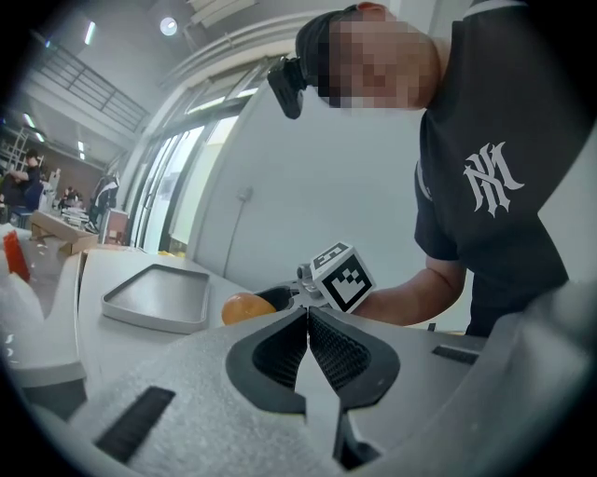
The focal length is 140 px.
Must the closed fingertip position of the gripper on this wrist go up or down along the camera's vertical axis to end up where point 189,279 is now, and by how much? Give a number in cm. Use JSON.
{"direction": "down", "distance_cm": 12.0}

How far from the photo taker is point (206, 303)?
0.368 metres

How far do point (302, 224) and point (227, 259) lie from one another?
48.9 centimetres

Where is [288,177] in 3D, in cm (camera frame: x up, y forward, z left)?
(34.8, 75.5, 7.3)

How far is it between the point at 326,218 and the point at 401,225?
1.262ft

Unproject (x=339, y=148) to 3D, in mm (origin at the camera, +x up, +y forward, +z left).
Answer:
(524, 718, -216)

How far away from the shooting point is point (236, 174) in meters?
0.820

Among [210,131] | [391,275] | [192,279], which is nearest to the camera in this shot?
[192,279]

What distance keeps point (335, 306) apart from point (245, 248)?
704 mm

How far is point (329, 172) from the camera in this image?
71.4 cm

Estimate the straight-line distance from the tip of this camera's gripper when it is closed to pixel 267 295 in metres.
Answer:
0.144

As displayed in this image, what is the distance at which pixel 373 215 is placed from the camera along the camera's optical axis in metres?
0.653

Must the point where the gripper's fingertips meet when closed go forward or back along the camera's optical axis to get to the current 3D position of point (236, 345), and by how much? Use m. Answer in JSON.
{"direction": "back", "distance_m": 0.054}

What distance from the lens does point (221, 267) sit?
0.772 metres

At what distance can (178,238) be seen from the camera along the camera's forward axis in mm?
1037

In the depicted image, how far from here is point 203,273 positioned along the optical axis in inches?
21.60

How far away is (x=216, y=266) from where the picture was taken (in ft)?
2.552

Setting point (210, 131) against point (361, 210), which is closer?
point (361, 210)

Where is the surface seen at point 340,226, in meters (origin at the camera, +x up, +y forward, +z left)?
(0.060, 0.678, -0.194)

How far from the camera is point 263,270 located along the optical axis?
2.394 ft

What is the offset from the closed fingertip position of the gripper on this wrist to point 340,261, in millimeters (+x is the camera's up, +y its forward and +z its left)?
(28, 47, -36)

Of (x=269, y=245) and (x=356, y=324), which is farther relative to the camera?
(x=269, y=245)

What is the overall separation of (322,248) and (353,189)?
1.129 ft

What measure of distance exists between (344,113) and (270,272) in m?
1.120

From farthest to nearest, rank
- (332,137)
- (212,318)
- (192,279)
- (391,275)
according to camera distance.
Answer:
1. (332,137)
2. (391,275)
3. (192,279)
4. (212,318)

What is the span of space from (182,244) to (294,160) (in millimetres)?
1151
